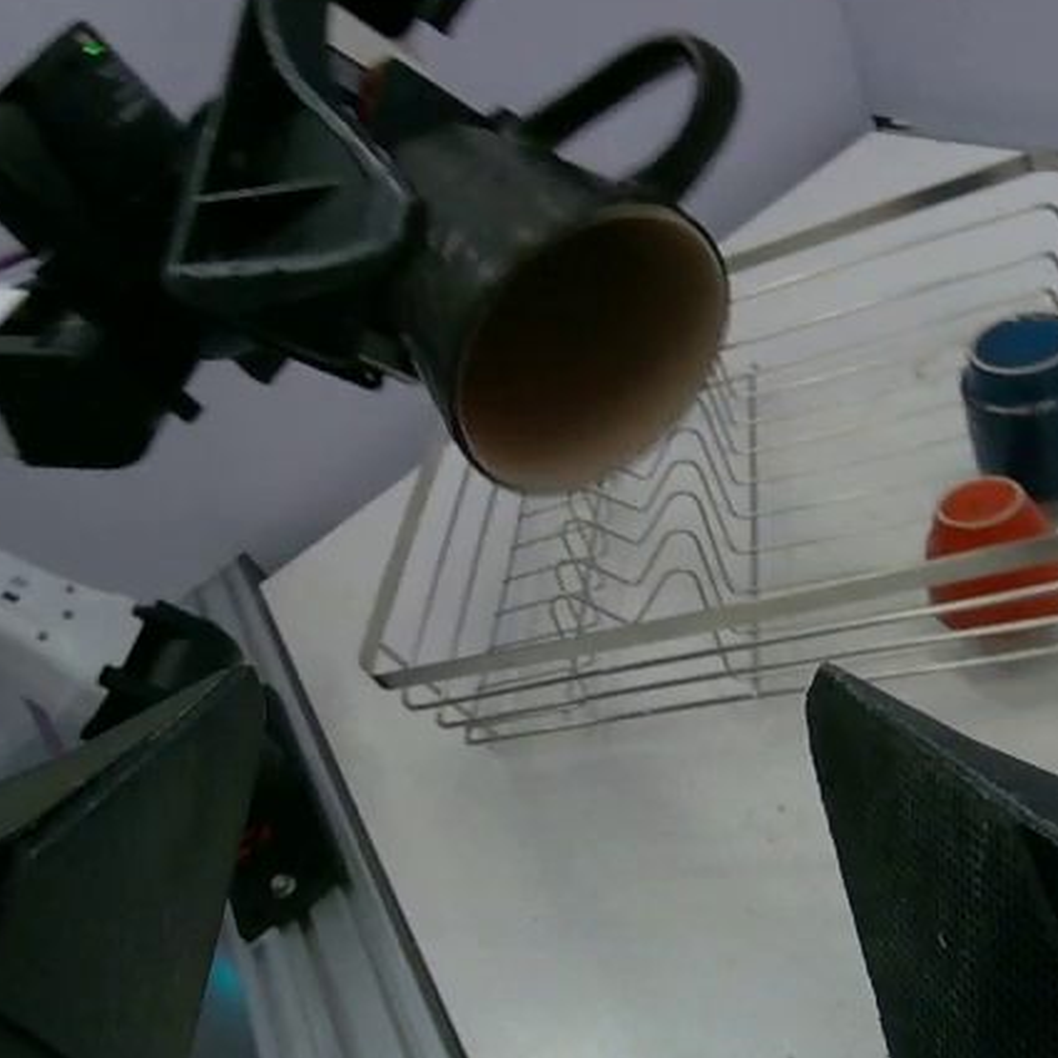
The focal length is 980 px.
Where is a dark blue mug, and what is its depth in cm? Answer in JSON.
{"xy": [1034, 394], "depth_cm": 45.1}
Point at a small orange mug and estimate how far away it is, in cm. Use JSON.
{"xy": [984, 514], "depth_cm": 42.9}
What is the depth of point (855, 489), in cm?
59.1
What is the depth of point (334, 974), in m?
0.521
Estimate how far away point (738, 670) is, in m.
0.529
